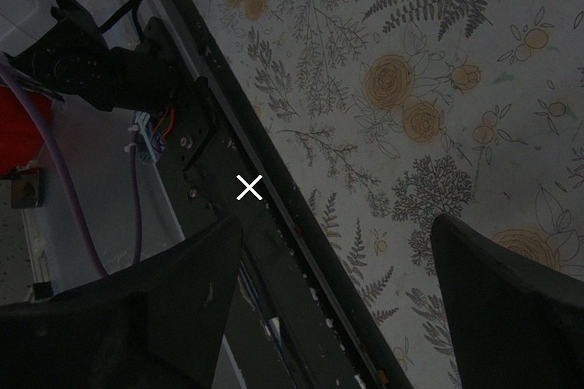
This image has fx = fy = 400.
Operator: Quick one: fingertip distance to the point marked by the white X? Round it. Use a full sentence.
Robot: Measured from the fingertips, the point marked by the white X is 9 in away.
